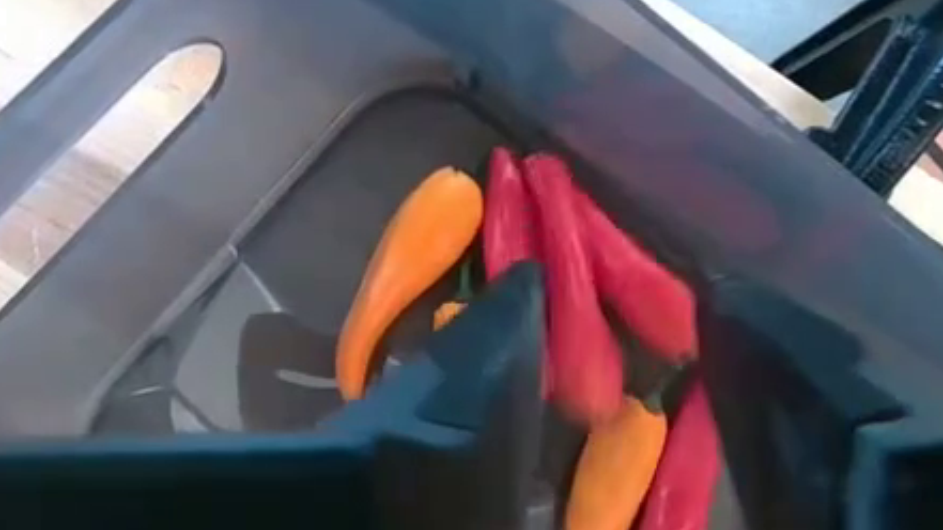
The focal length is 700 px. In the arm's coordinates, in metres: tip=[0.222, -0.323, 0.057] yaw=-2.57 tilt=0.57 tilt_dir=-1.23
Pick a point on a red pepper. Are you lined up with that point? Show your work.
Red pepper: at (584, 349)
Going straight down, the gripper lands at: (588, 295)
Gap right in the image ~ 0.000 m
Gap up in the image ~ -0.012 m
Image right, in the arm's axes = (cos(yaw), sin(yaw)) = (cos(-2.57), sin(-2.57)) = (-0.841, -0.541)
Image up, in the arm's axes = (-sin(yaw), cos(yaw)) = (0.541, -0.841)
Move = gap right * image right + gap up * image up = 0.000 * (-0.841, -0.541) + (-0.012) * (0.541, -0.841) = (-0.006, 0.010) m
New position = tip + move = (0.222, -0.323) + (-0.006, 0.010) = (0.216, -0.313) m
Distance to move = sqrt((-0.006)**2 + 0.010**2) = 0.012 m
Lined up (within 0.02 m)? 0.012 < 0.02, so yes
